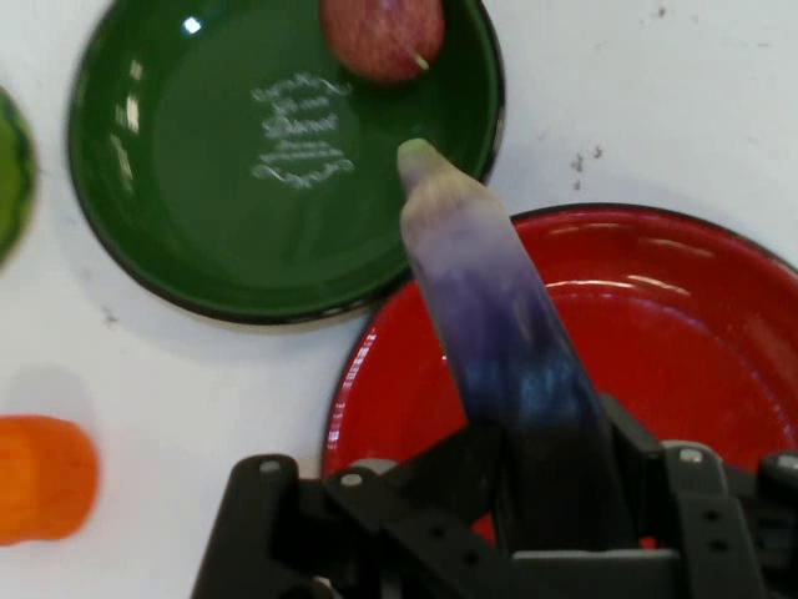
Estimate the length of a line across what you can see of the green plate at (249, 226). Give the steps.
Real size ~ 21.4 cm
Opposite edges: (69, 162), (493, 162)
Size in pixels = 493 - 69 = 424 px
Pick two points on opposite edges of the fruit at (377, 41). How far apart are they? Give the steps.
Real size ~ 5.6 cm
Opposite edges: (328, 41), (442, 41)
Size in pixels = 442 - 328 = 114 px
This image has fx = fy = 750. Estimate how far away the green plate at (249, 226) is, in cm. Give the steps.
Depth = focal length * real size / size in pixels = 750 * 21.4 / 424 = 37.9 cm
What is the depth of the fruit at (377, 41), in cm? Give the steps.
Depth = focal length * real size / size in pixels = 750 * 5.6 / 114 = 36.8 cm
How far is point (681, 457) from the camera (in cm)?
13.1
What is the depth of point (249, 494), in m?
0.126
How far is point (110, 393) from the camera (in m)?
0.392
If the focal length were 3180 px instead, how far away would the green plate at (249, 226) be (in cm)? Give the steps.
Depth = focal length * real size / size in pixels = 3180 * 21.4 / 424 = 160.5 cm
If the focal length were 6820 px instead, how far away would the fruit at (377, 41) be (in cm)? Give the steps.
Depth = focal length * real size / size in pixels = 6820 * 5.6 / 114 = 335.0 cm
